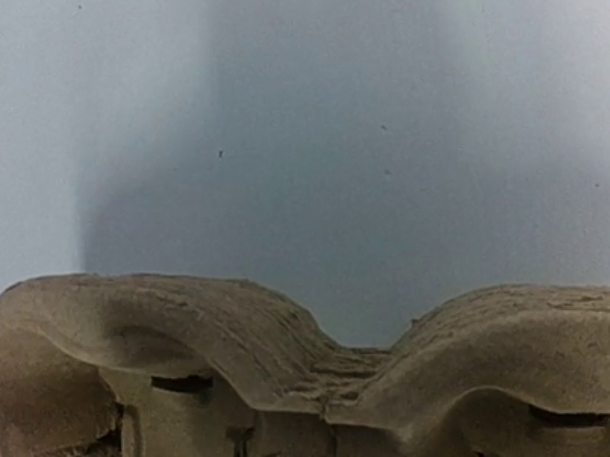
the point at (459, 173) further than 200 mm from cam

Nope

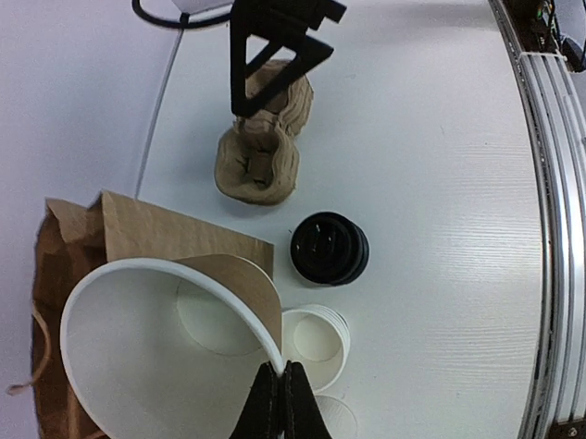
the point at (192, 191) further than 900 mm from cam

Nope

